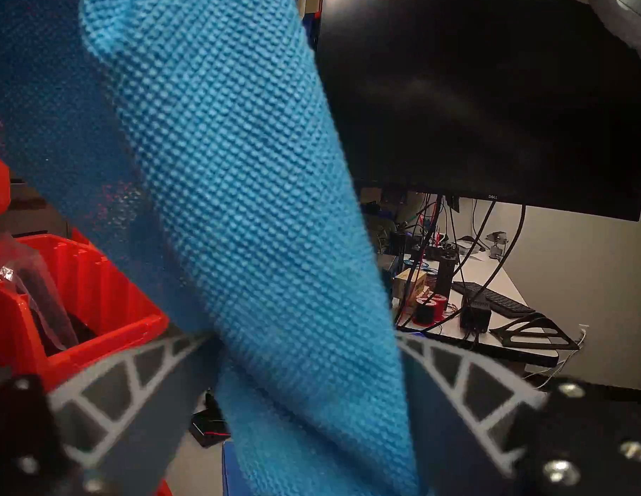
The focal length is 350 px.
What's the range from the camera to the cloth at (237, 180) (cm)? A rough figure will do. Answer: 7 centimetres
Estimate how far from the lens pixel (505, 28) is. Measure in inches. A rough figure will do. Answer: 19 inches
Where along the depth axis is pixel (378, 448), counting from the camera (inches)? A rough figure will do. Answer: 4 inches
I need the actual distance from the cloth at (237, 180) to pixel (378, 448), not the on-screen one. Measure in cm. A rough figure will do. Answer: 8 centimetres
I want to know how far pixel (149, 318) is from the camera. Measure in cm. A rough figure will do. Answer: 24 centimetres
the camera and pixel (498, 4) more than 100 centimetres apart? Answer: no
